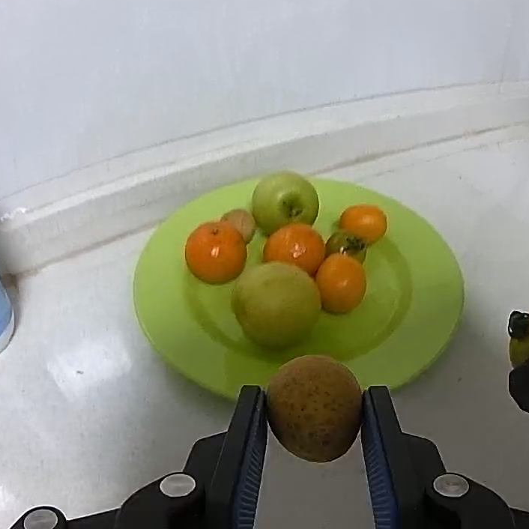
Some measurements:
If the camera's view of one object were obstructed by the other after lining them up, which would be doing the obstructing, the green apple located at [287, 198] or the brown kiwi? the brown kiwi
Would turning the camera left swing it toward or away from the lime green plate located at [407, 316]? away from
